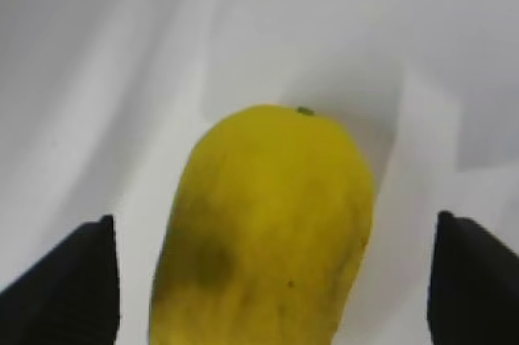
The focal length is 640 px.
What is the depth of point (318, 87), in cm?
15.9
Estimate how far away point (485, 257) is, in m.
0.10
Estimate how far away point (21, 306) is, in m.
0.09
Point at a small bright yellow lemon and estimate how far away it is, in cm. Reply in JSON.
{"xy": [261, 264], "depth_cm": 11.2}
